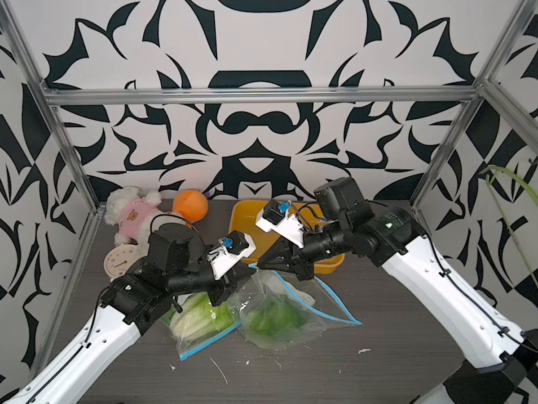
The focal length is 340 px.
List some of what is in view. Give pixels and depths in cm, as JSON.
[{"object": "orange plush toy", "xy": [191, 204], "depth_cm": 112.2}]
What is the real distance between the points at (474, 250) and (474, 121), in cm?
37.7
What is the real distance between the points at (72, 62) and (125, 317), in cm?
75.0
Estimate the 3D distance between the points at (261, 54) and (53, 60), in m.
0.545
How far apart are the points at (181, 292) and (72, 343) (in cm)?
18.4
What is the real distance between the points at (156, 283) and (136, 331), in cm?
8.1
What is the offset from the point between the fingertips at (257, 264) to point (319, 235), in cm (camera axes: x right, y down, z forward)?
10.2, -5.6, -7.9
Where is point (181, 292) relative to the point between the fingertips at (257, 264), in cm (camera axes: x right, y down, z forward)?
-13.4, 4.2, -8.2
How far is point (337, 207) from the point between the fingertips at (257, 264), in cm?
19.4
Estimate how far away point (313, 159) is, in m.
1.153
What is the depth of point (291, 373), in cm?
86.0
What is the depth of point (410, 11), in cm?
81.8
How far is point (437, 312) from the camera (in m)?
0.470
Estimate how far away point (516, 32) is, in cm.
82.2
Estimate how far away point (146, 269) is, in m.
0.541
